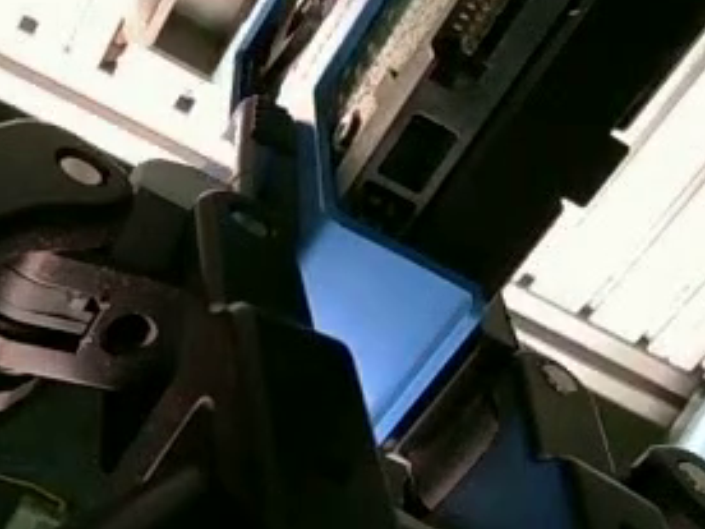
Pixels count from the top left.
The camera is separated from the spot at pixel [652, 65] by 121 mm.
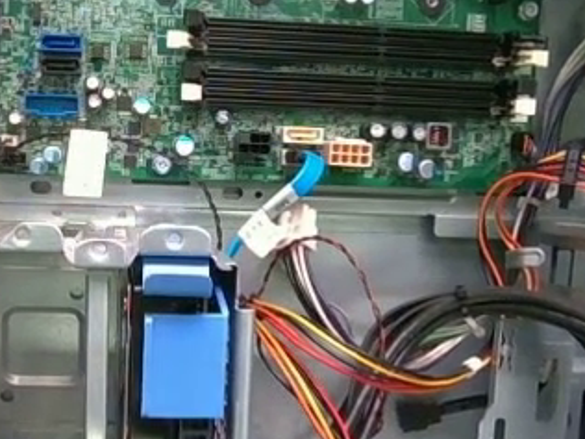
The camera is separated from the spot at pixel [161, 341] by 175 mm.
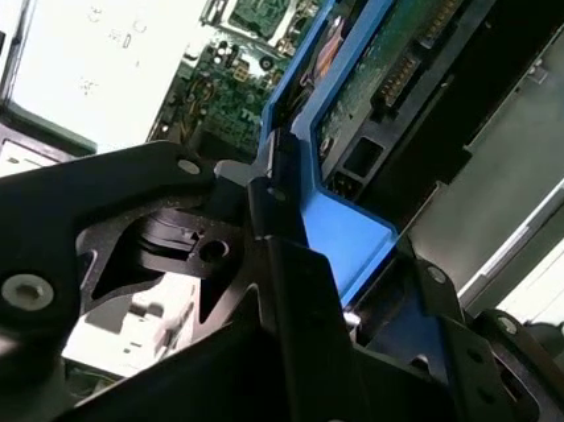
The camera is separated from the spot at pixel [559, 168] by 327 mm.
